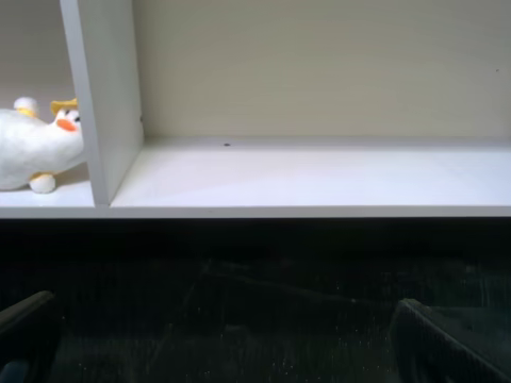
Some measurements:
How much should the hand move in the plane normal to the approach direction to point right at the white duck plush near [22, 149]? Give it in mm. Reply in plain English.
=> It's 188 millimetres to the left and 39 millimetres down in the gripper's frame.
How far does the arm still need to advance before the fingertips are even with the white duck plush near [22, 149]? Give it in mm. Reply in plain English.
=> That'd be 219 millimetres.
